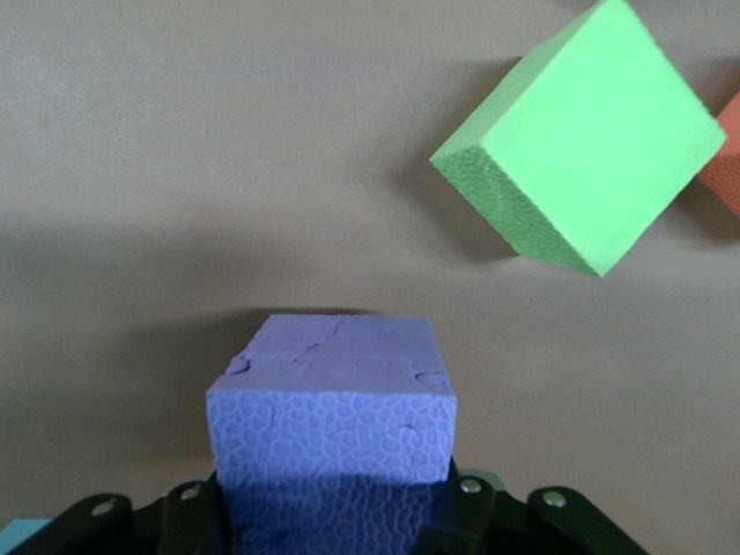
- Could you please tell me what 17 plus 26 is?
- It's 43
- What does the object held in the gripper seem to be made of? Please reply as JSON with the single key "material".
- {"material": "foam"}
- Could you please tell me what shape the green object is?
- Roughly a cube
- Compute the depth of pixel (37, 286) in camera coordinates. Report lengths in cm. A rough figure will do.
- Depth: 18 cm.
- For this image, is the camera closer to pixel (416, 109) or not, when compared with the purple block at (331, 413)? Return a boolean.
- false
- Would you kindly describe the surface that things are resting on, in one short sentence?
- They are resting on a plain, smooth grey surface.
